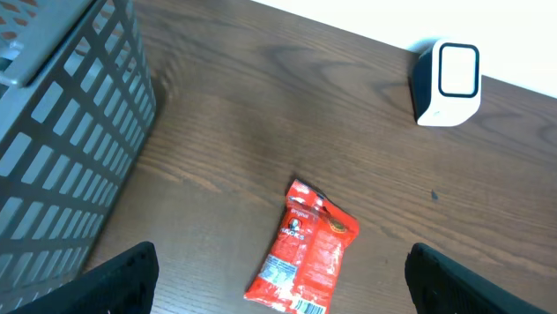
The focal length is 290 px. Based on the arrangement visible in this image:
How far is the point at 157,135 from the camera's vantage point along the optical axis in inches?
16.66

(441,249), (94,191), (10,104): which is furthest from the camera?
(441,249)

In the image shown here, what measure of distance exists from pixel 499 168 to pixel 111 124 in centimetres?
59.3

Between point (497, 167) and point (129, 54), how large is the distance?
583 mm

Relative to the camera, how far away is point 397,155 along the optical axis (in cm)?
47.3

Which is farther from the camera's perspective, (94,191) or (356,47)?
(356,47)

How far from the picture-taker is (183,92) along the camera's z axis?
1.475 feet

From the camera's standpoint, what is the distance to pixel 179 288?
1.209 feet

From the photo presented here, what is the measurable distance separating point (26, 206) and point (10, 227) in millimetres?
14

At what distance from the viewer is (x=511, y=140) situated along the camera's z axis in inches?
20.41

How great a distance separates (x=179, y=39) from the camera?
0.48 meters

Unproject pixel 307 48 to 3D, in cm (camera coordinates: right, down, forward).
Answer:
(5.1, -19.2, 50.9)

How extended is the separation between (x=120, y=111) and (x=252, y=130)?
20.5 cm

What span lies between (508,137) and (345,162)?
327 mm

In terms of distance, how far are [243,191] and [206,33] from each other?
0.921 feet

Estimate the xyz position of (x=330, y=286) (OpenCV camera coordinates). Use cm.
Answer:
(6.6, 16.7, 36.7)

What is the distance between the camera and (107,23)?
20.8 cm

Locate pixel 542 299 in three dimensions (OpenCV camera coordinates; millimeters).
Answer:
(408, 220, 437)

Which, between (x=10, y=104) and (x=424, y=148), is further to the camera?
(x=424, y=148)

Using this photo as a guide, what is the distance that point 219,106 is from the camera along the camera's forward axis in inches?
17.77

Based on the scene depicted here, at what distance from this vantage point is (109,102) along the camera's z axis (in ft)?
0.82

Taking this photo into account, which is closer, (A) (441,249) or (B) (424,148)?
(A) (441,249)

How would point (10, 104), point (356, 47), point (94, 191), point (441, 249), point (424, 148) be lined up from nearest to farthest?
point (10, 104) < point (94, 191) < point (441, 249) < point (424, 148) < point (356, 47)
